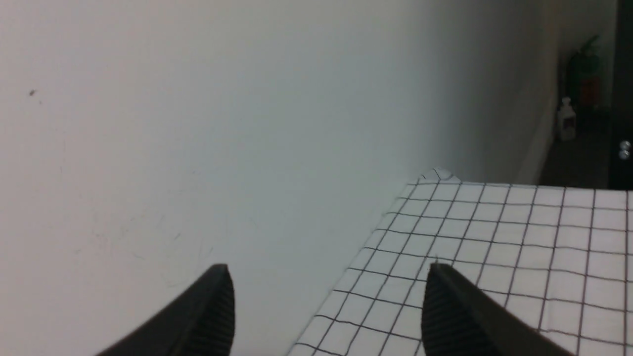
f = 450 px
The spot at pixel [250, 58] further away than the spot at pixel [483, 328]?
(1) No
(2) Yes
2
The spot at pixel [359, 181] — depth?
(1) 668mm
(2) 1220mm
1
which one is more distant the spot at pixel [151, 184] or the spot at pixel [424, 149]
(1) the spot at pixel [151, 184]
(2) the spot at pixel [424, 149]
2
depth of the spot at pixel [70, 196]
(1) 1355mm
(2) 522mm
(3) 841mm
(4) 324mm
4
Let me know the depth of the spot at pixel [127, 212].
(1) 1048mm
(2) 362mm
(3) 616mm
2
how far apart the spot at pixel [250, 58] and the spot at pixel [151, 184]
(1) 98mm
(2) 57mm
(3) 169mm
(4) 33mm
3
